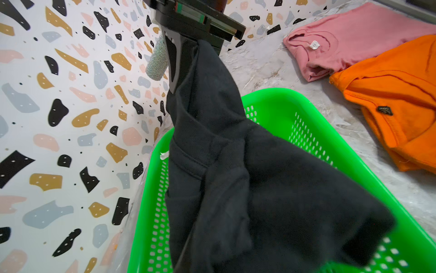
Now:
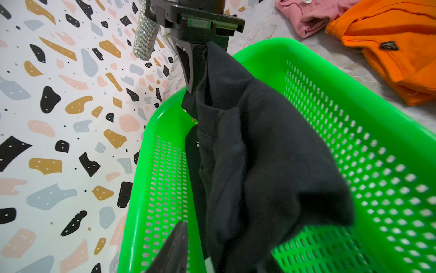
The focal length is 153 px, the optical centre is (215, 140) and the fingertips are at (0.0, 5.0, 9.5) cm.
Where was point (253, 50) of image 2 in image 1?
[264, 95]
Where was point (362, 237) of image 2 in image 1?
out of view
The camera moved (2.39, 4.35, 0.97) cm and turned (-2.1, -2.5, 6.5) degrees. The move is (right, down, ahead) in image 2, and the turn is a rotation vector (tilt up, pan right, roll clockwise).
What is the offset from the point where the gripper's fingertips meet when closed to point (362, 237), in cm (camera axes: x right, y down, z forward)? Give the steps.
Match in image 1: out of view, so can't triangulate
Estimated depth ~ 14.8 cm
Right of the camera ~ 14.3 cm
Down from the camera ~ 8.8 cm
From the fingertips = (right, down, depth) - fingertips = (14.3, 8.8, 14.8) - (0.0, 5.0, 9.5) = (14.3, 3.8, 5.3) cm
Between the fingers? no
